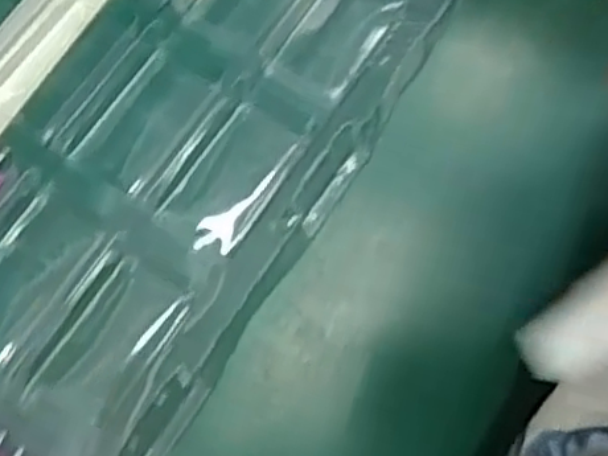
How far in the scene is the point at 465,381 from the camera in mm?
474

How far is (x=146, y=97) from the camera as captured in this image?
41.3 centimetres

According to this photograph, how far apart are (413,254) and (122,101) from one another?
17.9 centimetres

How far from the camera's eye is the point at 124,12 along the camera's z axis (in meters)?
0.406

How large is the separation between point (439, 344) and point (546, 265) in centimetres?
6.9

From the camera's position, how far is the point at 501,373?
1.554ft

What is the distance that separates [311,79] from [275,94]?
0.85 inches

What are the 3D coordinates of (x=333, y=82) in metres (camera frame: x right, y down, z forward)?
(0.014, -0.074, 0.421)

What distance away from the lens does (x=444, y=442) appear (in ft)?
1.558

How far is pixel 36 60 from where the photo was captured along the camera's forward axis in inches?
16.19

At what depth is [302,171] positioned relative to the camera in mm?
389

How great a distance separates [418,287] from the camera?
47.1 cm

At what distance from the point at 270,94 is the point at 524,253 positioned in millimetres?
159

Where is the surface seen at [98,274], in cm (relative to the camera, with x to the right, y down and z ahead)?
(-9.6, 2.2, 37.7)

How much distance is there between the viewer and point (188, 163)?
406mm

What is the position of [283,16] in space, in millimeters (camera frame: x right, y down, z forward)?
(-11, -112, 431)
